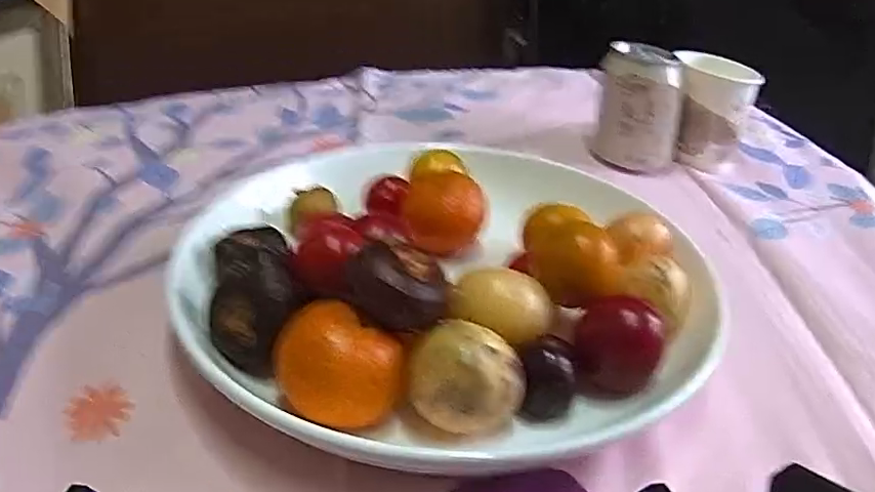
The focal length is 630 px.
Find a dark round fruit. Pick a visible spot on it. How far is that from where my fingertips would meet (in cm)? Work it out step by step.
Where the fingertips would meet: pixel (365, 482), depth ≈ 13.1 cm
Dark round fruit: pixel (549, 361), depth ≈ 22.7 cm
Ahead = object depth - fingertip depth = 22.7 - 13.1 = 9.6 cm
Right of the fingertips ≈ 6.8 cm
Down from the fingertips ≈ -1.9 cm
Straight-line distance = √(ahead² + right² + down²) = √(9.6² + 6.8² + (-1.9)²) = 11.9 cm
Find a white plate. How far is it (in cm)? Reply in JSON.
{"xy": [515, 180], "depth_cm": 37.5}
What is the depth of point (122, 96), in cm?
107.5
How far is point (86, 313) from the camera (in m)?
0.308
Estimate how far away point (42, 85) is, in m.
0.997
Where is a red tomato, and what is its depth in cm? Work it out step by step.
Position in the image: (327, 246)
Edges: (309, 291), (340, 224)
Span in pixels = √((340 - 309)² + (291 - 224)²) = 74 px
Actual span ≈ 3.0 cm
Distance from the camera = focal length · actual span / span in pixels = 630 · 3.0 / 74 = 25.5 cm
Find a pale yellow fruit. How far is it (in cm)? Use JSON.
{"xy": [504, 301], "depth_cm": 24.2}
